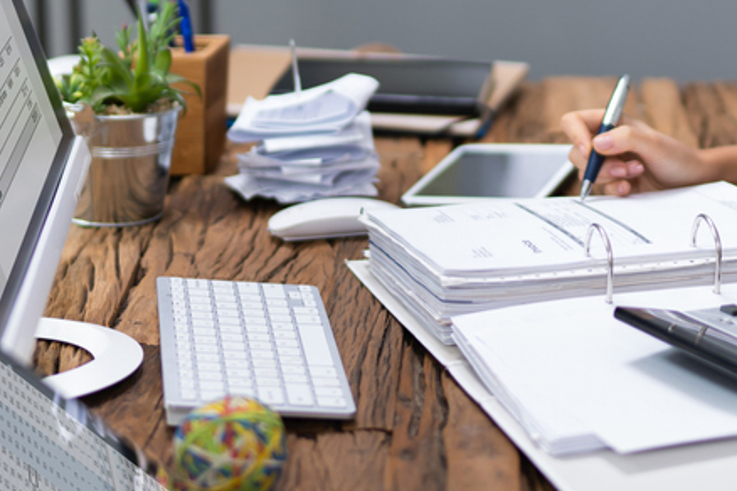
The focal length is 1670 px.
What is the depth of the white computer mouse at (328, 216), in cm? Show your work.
Opposite edges: (268, 230), (376, 203)
True size ≈ 9.9 cm
Size in the image = √((376 - 268)² + (230 - 203)²) = 111 px
Distance = focal length · true size / size in the image = 1670 · 9.9 / 111 = 148.9 cm
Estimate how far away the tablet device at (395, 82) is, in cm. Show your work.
Opposite edges: (278, 77), (485, 89)
True size ≈ 24.8 cm
Size in the image = √((485 - 278)² + (89 - 77)²) = 207 px
Distance = focal length · true size / size in the image = 1670 · 24.8 / 207 = 200.1 cm
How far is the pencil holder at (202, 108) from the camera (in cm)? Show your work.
Opposite edges: (200, 35), (199, 174)
True size ≈ 14.1 cm
Size in the image = √((200 - 199)² + (174 - 35)²) = 139 px
Distance = focal length · true size / size in the image = 1670 · 14.1 / 139 = 169.4 cm
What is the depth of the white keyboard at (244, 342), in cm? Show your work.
Opposite edges: (160, 355), (340, 355)
True size ≈ 12.6 cm
Size in the image = 340 - 160 = 180 px
Distance = focal length · true size / size in the image = 1670 · 12.6 / 180 = 116.9 cm
